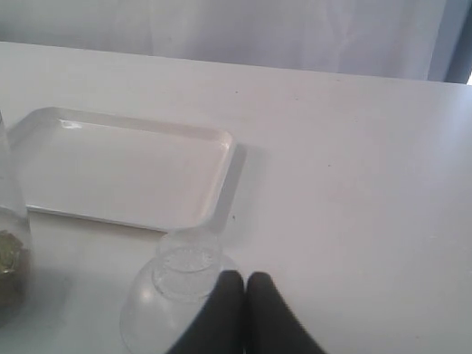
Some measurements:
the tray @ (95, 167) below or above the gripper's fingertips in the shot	Above.
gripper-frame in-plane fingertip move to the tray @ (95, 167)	Left: 147mm / down: 56mm.
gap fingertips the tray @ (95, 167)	379mm.
